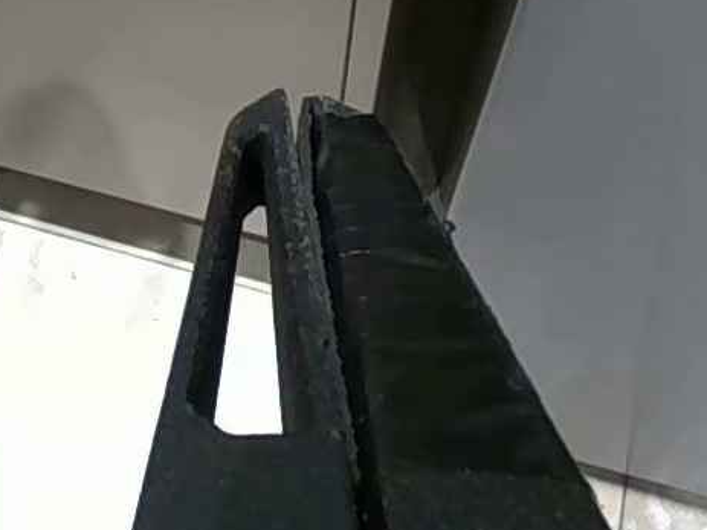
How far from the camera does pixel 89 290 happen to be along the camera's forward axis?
867mm

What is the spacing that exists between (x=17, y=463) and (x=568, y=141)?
572 mm

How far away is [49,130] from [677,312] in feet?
1.48

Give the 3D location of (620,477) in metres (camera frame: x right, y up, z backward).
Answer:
(0.216, -0.172, -0.866)

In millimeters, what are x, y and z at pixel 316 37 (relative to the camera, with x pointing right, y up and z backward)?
(-21, 124, -528)

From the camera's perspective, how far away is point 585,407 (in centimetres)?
72.2

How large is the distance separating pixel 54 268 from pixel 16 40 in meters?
0.30

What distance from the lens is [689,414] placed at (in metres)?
0.67

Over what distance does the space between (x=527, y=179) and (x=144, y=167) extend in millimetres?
359

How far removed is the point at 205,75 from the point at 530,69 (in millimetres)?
268

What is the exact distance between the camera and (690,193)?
16.98 inches

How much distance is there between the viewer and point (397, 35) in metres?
0.51

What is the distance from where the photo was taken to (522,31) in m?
0.36

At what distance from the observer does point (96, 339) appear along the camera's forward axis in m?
0.85

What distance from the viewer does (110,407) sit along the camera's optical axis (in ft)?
2.71

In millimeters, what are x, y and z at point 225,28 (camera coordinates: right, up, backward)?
(-73, 133, -541)

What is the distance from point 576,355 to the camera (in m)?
0.64
